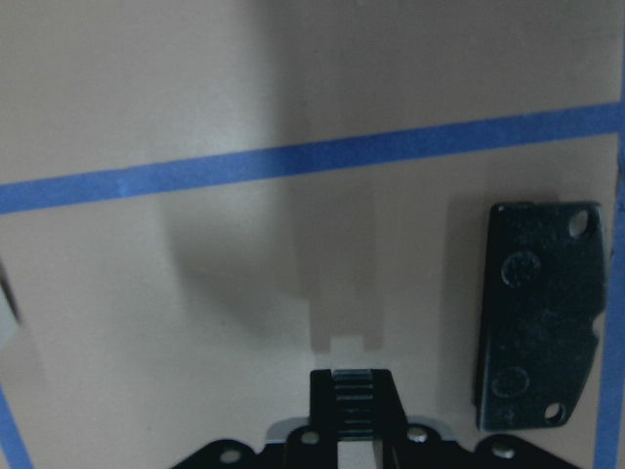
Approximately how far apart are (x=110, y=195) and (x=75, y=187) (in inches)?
0.46

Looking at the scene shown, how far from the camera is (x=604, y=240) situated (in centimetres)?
15.2

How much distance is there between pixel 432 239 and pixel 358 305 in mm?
35

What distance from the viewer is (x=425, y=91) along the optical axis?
14.4 centimetres

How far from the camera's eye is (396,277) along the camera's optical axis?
0.535 feet

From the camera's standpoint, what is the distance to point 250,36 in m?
0.138

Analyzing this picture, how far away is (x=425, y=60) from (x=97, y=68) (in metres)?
0.102

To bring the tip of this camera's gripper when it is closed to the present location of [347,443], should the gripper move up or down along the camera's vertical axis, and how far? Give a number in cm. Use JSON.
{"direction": "down", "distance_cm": 2.7}

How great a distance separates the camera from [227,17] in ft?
0.447

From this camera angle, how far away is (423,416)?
0.597 ft

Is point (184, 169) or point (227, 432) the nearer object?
point (184, 169)

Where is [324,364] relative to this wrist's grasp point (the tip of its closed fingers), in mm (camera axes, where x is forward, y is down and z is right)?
(14, -8, -9)

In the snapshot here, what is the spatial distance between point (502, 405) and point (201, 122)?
148mm

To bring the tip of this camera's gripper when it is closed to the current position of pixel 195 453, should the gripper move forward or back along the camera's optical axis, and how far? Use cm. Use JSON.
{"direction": "back", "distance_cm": 5.4}

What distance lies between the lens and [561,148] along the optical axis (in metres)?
0.150

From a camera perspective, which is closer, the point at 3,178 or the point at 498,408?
the point at 3,178

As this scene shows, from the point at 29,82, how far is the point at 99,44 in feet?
0.084

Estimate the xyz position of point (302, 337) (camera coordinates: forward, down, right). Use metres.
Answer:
(0.170, 0.038, -0.005)

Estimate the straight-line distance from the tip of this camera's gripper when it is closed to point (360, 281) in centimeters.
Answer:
4.1

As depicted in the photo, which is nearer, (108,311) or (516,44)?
(516,44)

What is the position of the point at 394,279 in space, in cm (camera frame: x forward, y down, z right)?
(16.3, 1.6, 2.8)

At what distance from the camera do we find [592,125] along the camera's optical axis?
0.486ft

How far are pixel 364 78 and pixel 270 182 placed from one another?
4.5 centimetres

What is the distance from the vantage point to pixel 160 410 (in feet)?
0.586

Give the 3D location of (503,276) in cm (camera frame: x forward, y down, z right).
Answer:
(15.3, 1.3, 6.4)
